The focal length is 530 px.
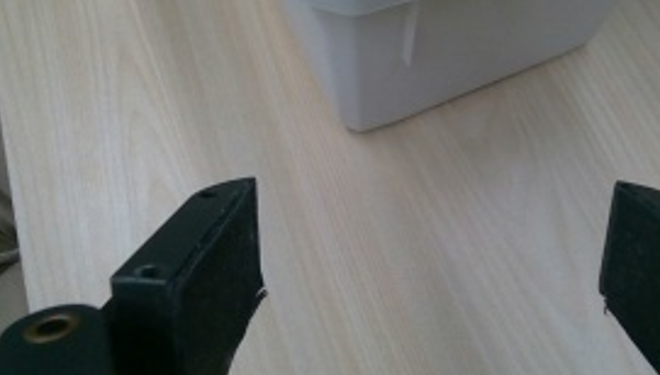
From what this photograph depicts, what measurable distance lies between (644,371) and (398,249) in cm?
12.6

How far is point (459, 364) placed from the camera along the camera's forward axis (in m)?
0.24

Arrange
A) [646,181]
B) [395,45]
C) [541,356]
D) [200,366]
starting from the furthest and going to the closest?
[646,181]
[541,356]
[395,45]
[200,366]

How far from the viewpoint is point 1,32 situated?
1.047ft

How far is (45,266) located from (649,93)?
328 millimetres

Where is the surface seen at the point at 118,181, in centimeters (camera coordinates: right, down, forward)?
(-10.8, -0.3, 28.2)

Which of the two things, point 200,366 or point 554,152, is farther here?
point 554,152

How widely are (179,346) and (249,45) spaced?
0.26 metres

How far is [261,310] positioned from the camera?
10.01 inches

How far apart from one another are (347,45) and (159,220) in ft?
0.46

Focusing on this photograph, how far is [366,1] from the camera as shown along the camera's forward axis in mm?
156

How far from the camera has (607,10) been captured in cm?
25.0

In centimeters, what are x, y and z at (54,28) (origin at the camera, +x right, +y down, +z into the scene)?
(-15.8, -9.2, 31.8)

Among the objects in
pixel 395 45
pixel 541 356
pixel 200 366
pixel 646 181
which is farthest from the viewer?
pixel 646 181

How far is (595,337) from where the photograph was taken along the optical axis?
0.24 meters

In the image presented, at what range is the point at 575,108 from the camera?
27.8 cm

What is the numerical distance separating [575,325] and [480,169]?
88mm

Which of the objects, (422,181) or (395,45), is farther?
(422,181)

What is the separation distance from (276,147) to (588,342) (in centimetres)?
18.0

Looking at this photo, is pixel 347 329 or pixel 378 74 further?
pixel 347 329

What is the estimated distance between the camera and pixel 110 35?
1.028ft

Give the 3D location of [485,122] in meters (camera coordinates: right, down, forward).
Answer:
(0.085, -0.035, 0.279)

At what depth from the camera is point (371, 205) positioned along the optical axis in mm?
268
